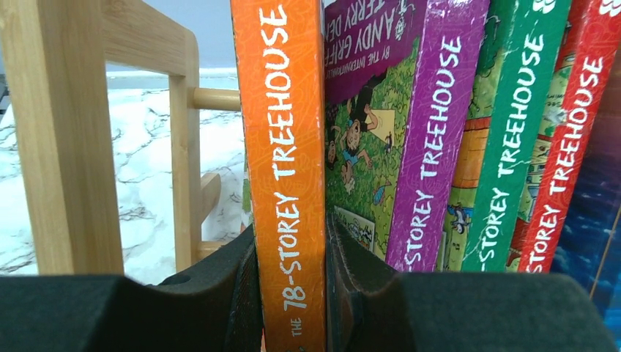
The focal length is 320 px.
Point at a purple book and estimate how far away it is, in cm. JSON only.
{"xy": [402, 44], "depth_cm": 9.6}
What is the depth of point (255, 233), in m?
0.10
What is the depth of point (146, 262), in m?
0.28
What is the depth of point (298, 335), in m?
0.11
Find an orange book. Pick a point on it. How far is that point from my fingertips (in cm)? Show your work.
Where the fingertips would meet: pixel (297, 219), depth ≈ 14.9 cm
Orange book: pixel (277, 26), depth ≈ 7.8 cm
Forward = object depth - fingertip depth = 7.8 - 14.9 = -7.1 cm
Right of the fingertips ≈ -0.2 cm
Down from the fingertips ≈ -5.7 cm
Straight-line distance = √(forward² + right² + down²) = √((-7.1)² + (-0.2)² + (-5.7)²) = 9.1 cm
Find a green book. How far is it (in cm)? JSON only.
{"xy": [524, 26], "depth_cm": 9.6}
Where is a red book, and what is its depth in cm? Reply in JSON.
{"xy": [600, 36], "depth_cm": 10.0}
